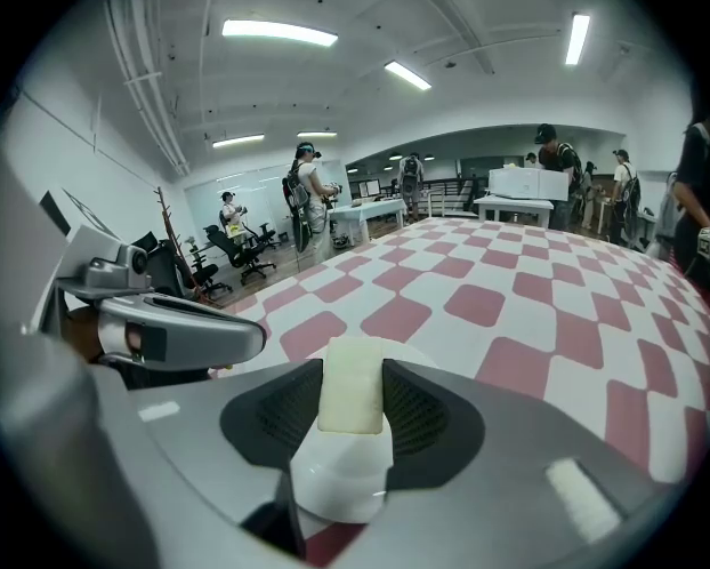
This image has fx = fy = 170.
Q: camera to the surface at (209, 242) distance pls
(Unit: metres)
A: around 2.47 m
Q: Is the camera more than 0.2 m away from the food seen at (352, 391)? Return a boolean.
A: false
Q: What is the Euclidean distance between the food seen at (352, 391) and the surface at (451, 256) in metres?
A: around 0.34 m
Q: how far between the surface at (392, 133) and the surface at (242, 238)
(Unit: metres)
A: around 4.57 m
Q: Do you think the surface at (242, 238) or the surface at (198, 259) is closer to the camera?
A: the surface at (198, 259)
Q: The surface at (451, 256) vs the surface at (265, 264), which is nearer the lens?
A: the surface at (451, 256)
